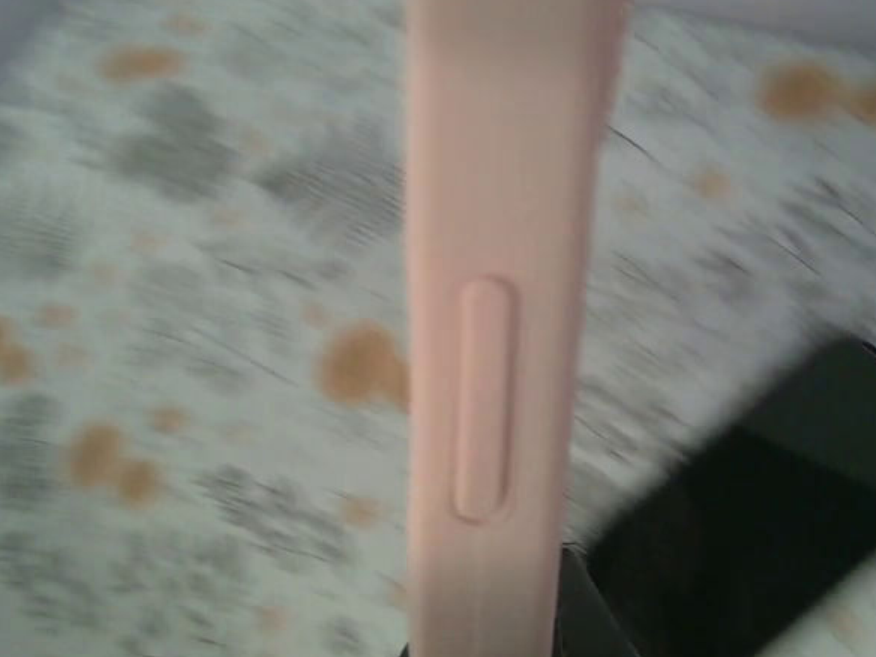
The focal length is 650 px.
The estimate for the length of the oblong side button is 0.019 metres.
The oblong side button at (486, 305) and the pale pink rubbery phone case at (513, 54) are 0.016 metres apart.
